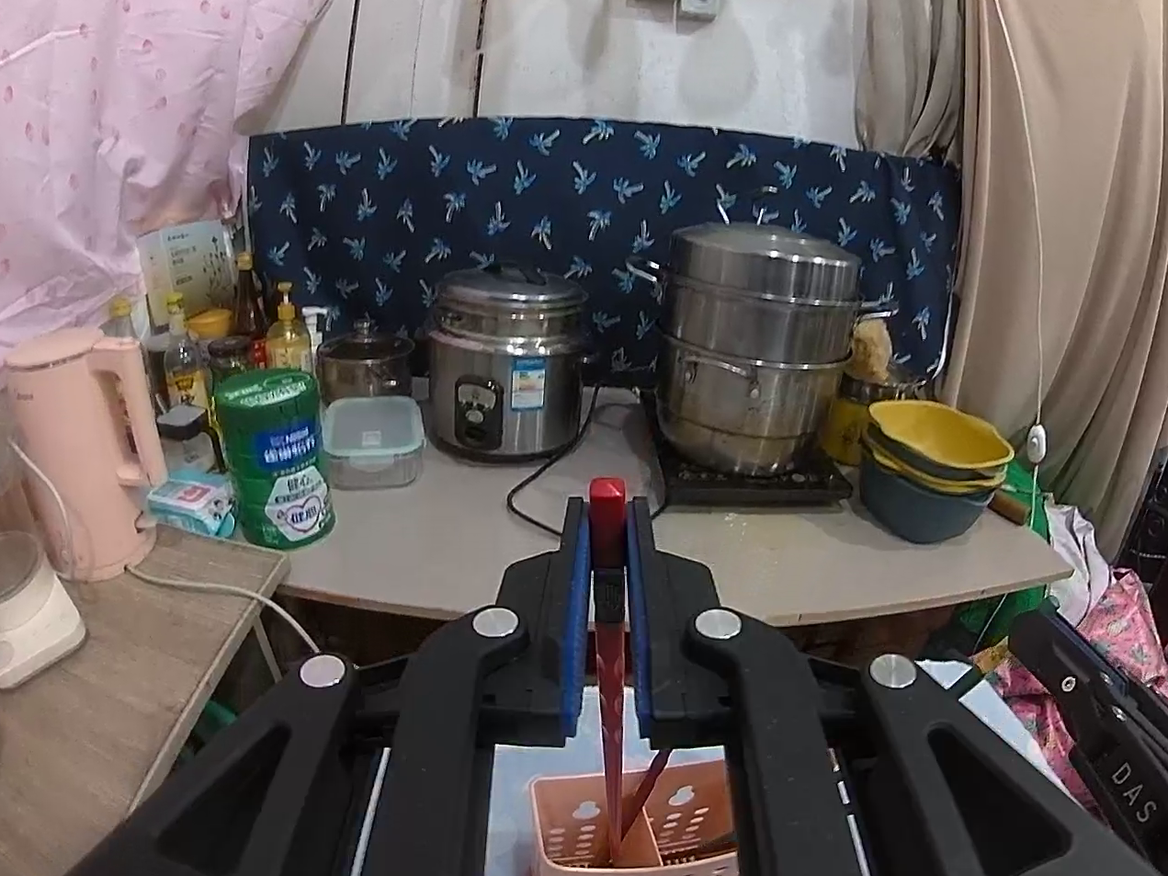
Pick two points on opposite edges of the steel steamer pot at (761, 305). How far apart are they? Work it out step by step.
True size ≈ 33.5 cm
Edge pixels: (668, 439), (795, 233)
Apparent size = √((795 - 668)² + (439 - 233)²) = 242 px
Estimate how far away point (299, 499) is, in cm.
55.8
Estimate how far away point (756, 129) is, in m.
1.078
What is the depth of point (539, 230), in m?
1.005
